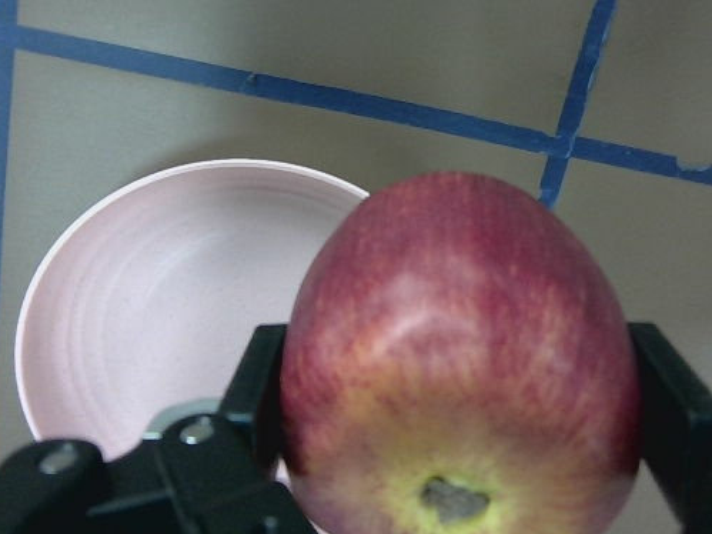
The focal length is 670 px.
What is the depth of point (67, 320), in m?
0.29
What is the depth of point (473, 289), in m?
0.12
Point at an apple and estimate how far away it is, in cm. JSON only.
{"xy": [461, 397], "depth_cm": 11.0}
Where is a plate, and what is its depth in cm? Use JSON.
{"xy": [147, 300], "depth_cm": 30.3}
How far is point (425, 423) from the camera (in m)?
0.11
